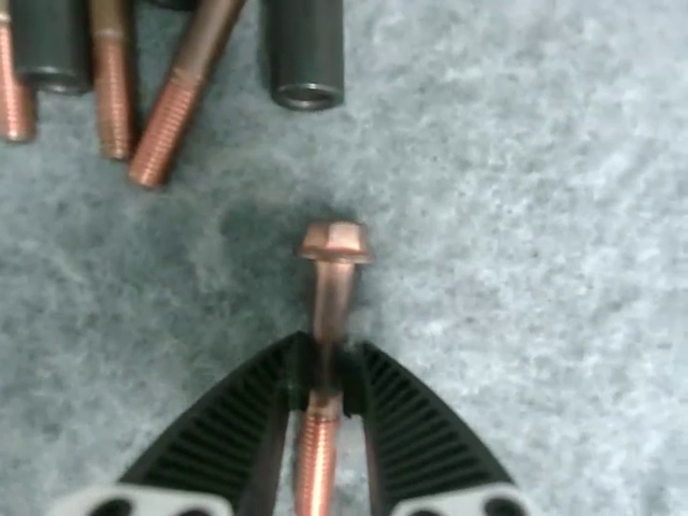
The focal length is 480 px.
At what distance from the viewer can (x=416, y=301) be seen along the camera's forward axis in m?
0.123

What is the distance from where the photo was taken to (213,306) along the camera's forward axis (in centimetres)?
12.4

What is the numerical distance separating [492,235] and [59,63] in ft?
0.362

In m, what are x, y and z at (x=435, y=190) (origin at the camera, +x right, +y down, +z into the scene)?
(0.020, -0.017, 0.122)

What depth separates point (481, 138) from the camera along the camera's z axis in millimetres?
122

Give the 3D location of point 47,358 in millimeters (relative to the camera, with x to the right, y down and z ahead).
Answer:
(-79, 26, 125)

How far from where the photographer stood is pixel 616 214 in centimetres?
12.2

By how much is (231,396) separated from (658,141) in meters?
0.117

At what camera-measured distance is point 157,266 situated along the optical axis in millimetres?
124

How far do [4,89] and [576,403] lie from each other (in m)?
0.161

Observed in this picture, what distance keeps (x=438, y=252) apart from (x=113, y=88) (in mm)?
88

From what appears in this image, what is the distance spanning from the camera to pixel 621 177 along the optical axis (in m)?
0.121

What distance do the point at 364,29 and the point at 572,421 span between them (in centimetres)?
11.2

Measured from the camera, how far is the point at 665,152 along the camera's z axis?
0.121 m

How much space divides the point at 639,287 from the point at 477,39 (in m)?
0.074

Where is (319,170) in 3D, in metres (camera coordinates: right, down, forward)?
(-0.010, -0.022, 0.123)

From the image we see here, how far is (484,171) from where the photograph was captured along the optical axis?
12.2 cm

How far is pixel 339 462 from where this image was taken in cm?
12.3
